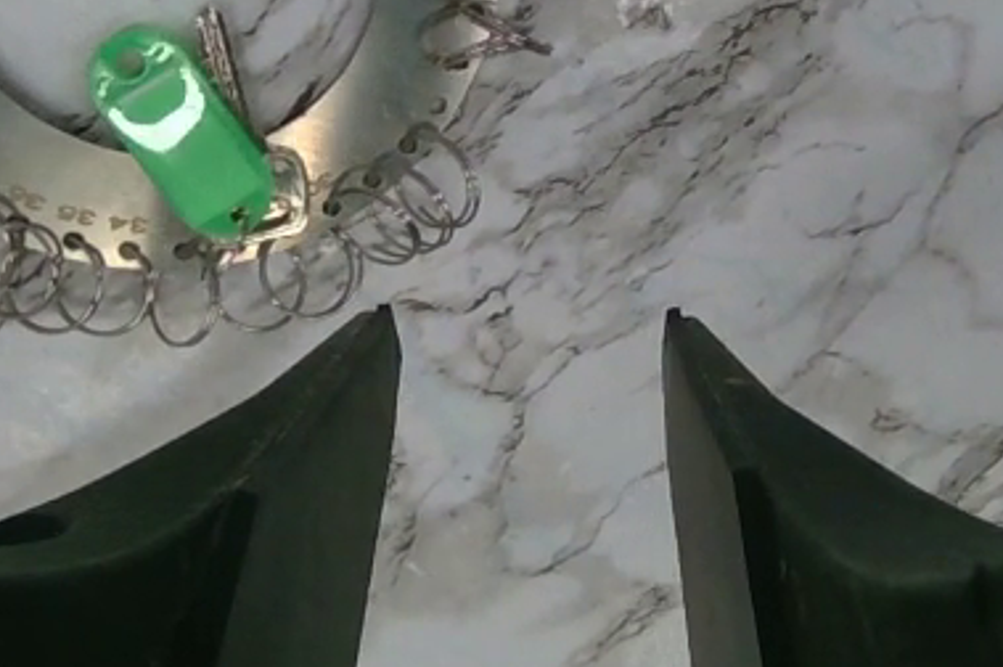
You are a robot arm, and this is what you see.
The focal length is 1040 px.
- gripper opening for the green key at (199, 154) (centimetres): 2
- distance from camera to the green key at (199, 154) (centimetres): 22
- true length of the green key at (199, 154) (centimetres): 5
